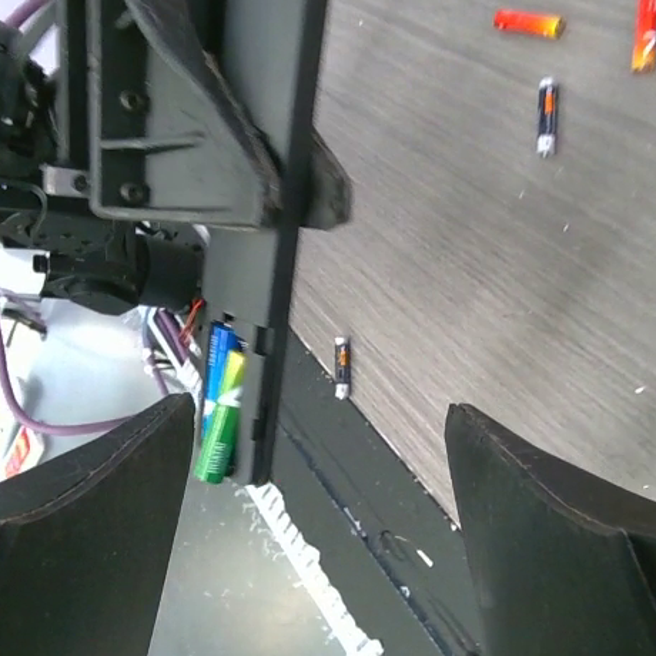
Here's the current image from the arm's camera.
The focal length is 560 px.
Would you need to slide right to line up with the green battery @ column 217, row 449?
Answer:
No
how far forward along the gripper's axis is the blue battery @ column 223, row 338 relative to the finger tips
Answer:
3.2 cm
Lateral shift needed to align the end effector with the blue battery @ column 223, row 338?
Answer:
Left: 3.1 cm
